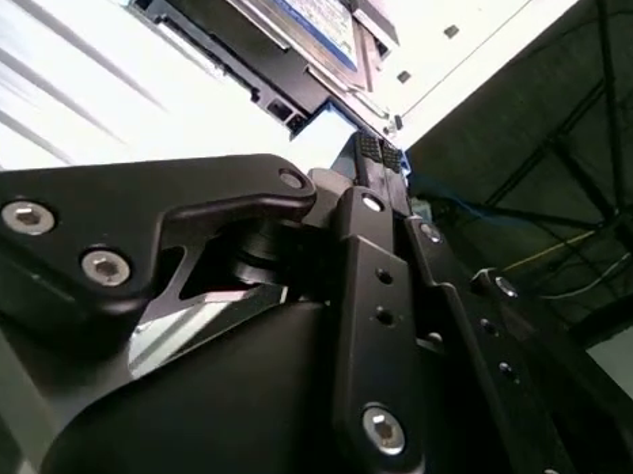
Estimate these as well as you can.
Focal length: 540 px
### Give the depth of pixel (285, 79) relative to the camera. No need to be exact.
Approx. 18 centimeters.

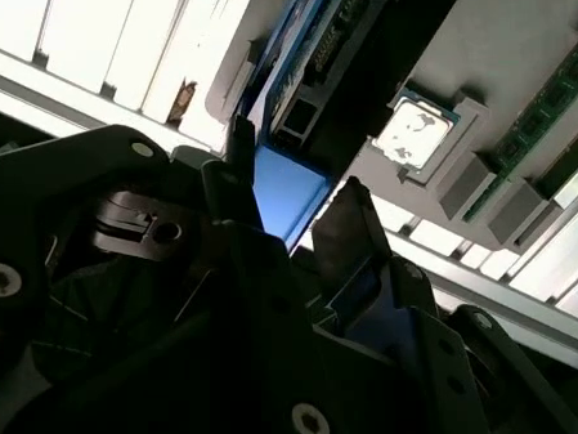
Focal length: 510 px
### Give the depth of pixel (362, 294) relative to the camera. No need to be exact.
Approx. 13 centimeters.

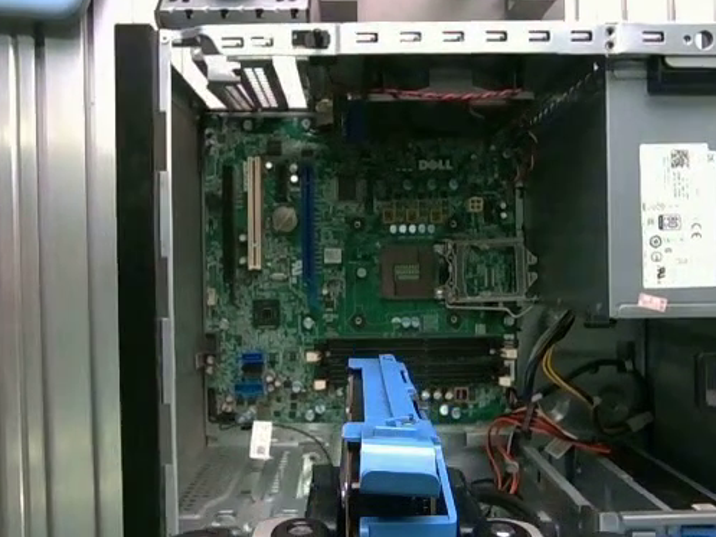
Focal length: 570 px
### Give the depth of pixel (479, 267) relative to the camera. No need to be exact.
Approx. 44 centimeters.

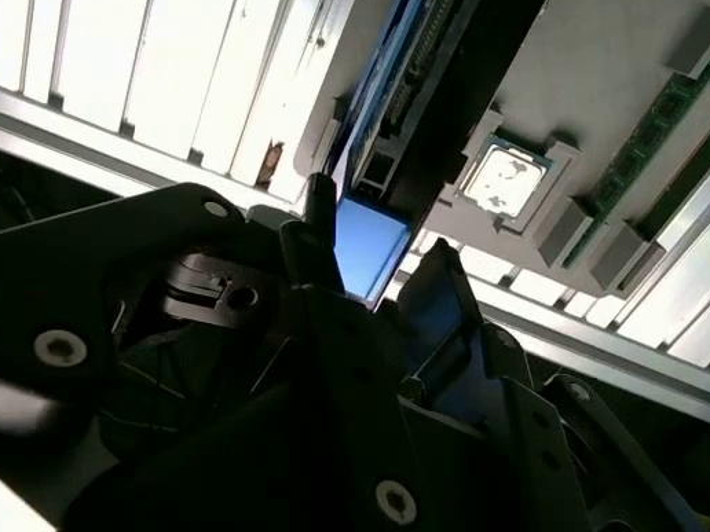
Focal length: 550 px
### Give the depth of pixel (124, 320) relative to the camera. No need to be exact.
Approx. 9 centimeters.

